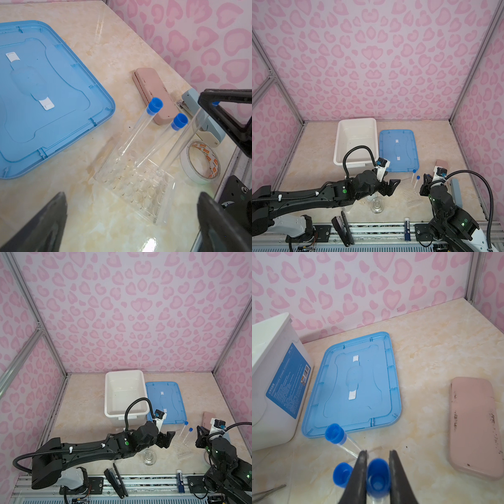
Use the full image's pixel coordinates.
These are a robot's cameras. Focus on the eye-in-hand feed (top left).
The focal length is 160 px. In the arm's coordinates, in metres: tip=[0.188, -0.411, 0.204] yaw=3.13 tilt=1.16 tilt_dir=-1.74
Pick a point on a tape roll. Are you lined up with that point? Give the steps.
Tape roll: at (201, 163)
Where the gripper would land, going straight down: (85, 227)
Offset right in the picture ≈ 0.251 m
Offset up in the picture ≈ 0.120 m
Picture right, in the arm's axes = (cos(yaw), sin(yaw)) = (cos(3.13), sin(3.13)) = (-1.000, 0.012)
Picture up, in the arm's axes = (-sin(yaw), cos(yaw)) = (-0.012, -1.000)
Move = offset right × picture right + offset up × picture up = 0.251 × (-1.000, 0.012) + 0.120 × (-0.012, -1.000) = (-0.252, -0.117) m
New position = tip + move = (0.188, -0.411) + (-0.252, -0.117) = (-0.064, -0.528) m
Distance to move = √((-0.252)² + (-0.117)²) = 0.278 m
Lined up (within 0.02 m)? 0.278 ≥ 0.02, so no
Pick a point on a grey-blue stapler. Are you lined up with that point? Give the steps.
Grey-blue stapler: at (209, 126)
Where the gripper would land, going straight down: (85, 227)
Offset right in the picture ≈ 0.265 m
Offset up in the picture ≈ 0.193 m
Picture right, in the arm's axes = (cos(yaw), sin(yaw)) = (cos(3.13), sin(3.13)) = (-1.000, 0.012)
Picture up, in the arm's axes = (-sin(yaw), cos(yaw)) = (-0.012, -1.000)
Move = offset right × picture right + offset up × picture up = 0.265 × (-1.000, 0.012) + 0.193 × (-0.012, -1.000) = (-0.267, -0.190) m
New position = tip + move = (0.188, -0.411) + (-0.267, -0.190) = (-0.079, -0.601) m
Distance to move = √((-0.267)² + (-0.190)²) = 0.328 m
Lined up (within 0.02 m)? 0.328 ≥ 0.02, so no
